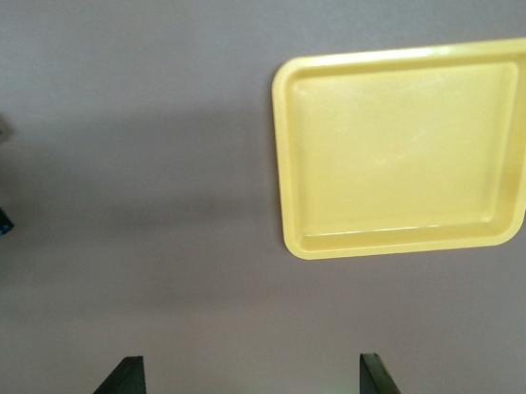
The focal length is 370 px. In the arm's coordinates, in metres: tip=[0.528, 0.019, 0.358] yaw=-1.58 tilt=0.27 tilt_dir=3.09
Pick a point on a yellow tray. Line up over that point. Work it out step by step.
Yellow tray: at (408, 145)
Where the gripper would land: (269, 171)
Gap right in the picture ≈ 0.186 m
Gap up in the picture ≈ 0.034 m
Picture right, in the arm's axes = (cos(yaw), sin(yaw)) = (cos(-1.58), sin(-1.58)) = (-0.009, -1.000)
Picture up, in the arm's axes = (-sin(yaw), cos(yaw)) = (1.000, -0.009)
Move = gap right * picture right + gap up * picture up = 0.186 * (-0.009, -1.000) + 0.034 * (1.000, -0.009) = (0.032, -0.186) m
Goal = tip + move = (0.528, 0.019) + (0.032, -0.186) = (0.560, -0.167) m
Distance to move = sqrt(0.032^2 + (-0.186)^2) = 0.189 m
Already lined up (within 0.02 m)? 0.189 >= 0.02, so no
